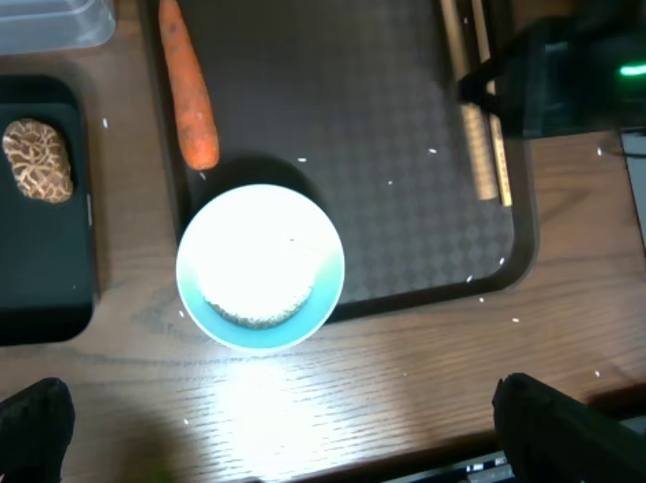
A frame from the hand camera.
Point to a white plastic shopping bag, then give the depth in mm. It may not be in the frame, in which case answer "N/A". N/A
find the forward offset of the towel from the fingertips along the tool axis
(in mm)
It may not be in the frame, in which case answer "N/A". N/A
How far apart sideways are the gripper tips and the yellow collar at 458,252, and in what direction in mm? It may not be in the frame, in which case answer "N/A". N/A
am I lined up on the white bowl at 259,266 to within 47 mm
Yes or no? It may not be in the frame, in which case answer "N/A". no
